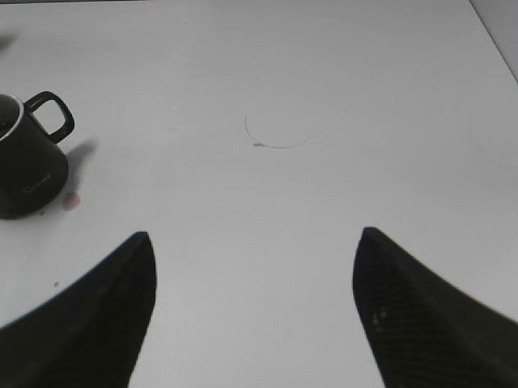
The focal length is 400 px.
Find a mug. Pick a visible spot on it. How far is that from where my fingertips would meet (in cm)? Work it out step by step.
Where the fingertips would meet: pixel (256, 262), depth ≈ 12.1 cm
Mug: pixel (28, 165), depth ≈ 35.1 cm
Forward = object depth - fingertip depth = 35.1 - 12.1 = 23.0 cm
Right of the fingertips ≈ -20.2 cm
Down from the fingertips ≈ -3.8 cm
Straight-line distance = √(forward² + right² + down²) = √(23.0² + (-20.2)² + (-3.8)²) = 30.8 cm
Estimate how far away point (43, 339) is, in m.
0.068
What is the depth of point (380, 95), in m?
0.472
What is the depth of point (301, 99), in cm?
47.5
